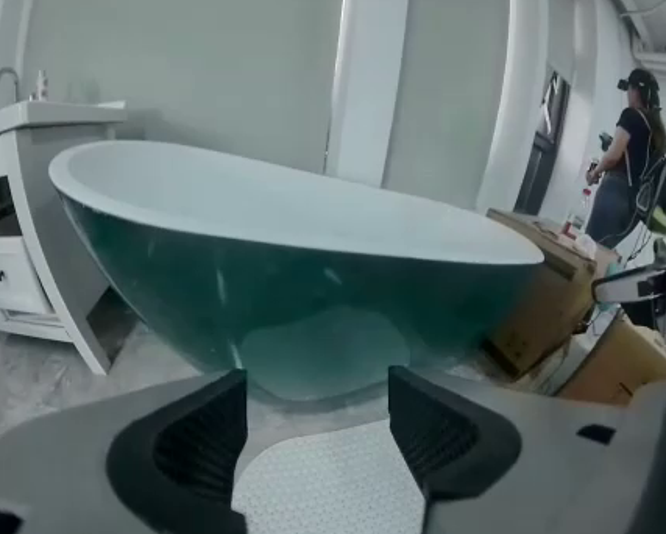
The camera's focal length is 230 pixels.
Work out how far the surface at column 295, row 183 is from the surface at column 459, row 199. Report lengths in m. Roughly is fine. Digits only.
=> 1.06
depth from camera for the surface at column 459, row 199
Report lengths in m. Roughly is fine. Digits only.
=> 1.33
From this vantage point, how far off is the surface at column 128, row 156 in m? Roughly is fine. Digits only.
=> 0.44
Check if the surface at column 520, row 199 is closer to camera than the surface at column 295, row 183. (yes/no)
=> No.
